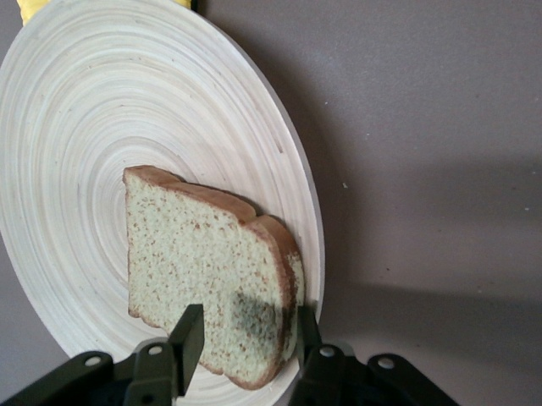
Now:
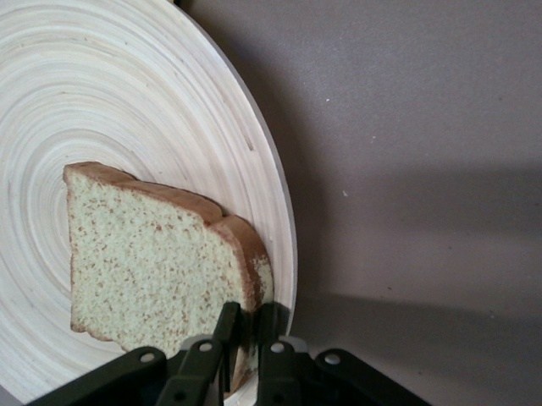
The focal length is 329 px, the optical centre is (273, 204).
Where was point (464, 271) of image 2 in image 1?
[450, 243]
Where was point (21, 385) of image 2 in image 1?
hidden
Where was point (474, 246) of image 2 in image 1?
[457, 221]
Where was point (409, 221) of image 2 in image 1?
[400, 201]
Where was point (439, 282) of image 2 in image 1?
[428, 254]
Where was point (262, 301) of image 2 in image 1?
moved
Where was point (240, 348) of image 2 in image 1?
moved
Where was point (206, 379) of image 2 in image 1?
on the gripper
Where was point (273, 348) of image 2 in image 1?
on the gripper
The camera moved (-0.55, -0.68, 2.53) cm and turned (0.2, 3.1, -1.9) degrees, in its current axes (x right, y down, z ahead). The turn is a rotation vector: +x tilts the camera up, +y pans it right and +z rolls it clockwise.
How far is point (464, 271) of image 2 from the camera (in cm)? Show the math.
Same point in image 1: (450, 243)
Lens distortion: small
Without the rotation = (450, 243) rotated by (-0.2, -3.1, 1.9) degrees = (426, 249)
Parallax in x = 426 - 464 = -38 px
Pixels from centre = 426 - 273 = 153 px
Depth = (focal length * move right - pixels from centre * move ahead) / parallax = (329 * (-0.55) - 153 * 2.53) / (-38) = (-180.95 - 387.09) / (-38) = -568.04 / (-38) = 14.9 cm
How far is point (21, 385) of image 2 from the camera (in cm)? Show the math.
Same point in image 1: hidden, so can't triangulate
Depth ≈ 26.1 cm
